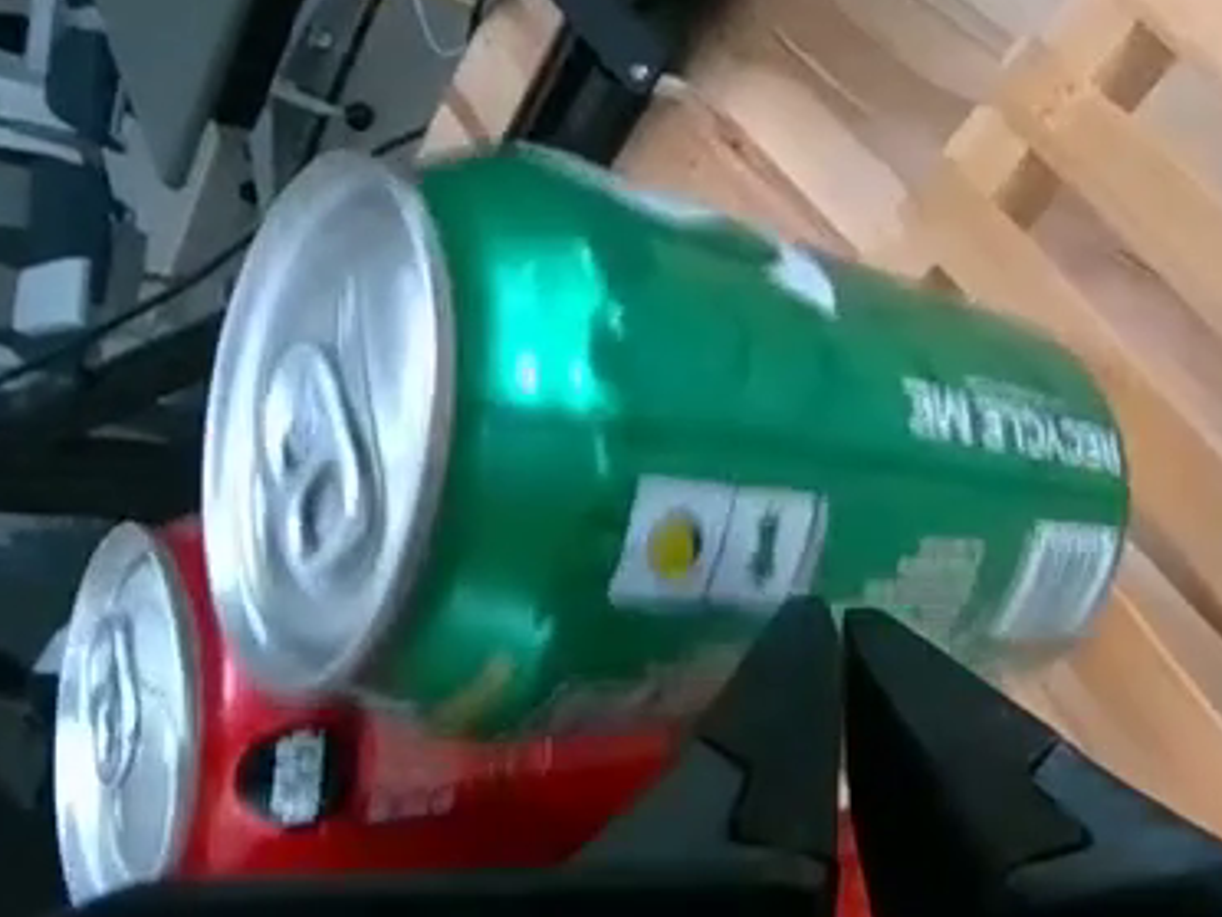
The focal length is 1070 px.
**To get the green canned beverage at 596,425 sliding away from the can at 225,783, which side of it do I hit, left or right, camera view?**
left

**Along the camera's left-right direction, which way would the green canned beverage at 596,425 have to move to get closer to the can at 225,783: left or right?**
left

